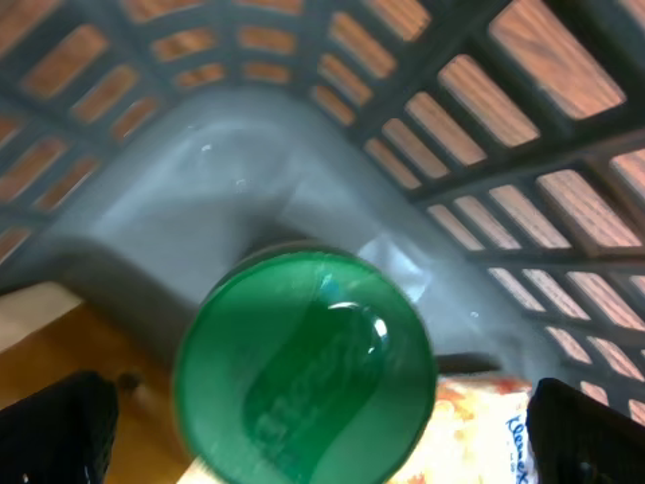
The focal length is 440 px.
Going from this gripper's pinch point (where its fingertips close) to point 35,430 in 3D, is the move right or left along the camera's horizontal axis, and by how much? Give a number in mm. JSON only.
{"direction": "left", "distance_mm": 46}

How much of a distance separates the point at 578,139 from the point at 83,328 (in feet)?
0.54

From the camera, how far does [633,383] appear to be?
0.507 feet

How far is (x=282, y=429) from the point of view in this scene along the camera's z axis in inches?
4.19

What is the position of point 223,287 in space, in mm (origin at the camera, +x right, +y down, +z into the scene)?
(-24, 11, 104)

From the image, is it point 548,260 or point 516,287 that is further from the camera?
point 516,287

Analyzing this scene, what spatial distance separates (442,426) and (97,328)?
0.449 ft

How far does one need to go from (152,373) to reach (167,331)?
24 mm

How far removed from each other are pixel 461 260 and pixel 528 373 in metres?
0.06

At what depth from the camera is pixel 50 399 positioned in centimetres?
7.7

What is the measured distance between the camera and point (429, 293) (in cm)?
19.7

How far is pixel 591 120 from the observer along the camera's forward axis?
0.269 ft

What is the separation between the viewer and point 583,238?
113 millimetres

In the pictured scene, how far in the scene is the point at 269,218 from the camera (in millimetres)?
191

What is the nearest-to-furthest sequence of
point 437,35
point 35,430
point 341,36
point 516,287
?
point 35,430
point 437,35
point 341,36
point 516,287

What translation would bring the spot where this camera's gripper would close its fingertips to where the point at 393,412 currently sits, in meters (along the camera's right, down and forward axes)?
(0.019, 0.008, 0.012)

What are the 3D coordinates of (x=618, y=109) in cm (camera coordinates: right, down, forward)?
(5.2, -2.3, 7.6)

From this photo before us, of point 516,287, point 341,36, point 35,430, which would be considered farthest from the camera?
point 516,287

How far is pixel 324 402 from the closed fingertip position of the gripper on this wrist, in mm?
13

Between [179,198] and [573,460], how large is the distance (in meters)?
0.16

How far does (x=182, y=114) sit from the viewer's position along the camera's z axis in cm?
17.2

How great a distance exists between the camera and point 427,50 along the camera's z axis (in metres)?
0.10

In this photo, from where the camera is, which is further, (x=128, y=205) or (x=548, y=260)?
(x=128, y=205)

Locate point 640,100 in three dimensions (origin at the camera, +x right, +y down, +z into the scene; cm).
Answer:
(5.2, -2.3, 7.1)

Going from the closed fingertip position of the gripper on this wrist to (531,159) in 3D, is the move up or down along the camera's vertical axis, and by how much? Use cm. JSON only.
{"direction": "up", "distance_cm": 5.4}
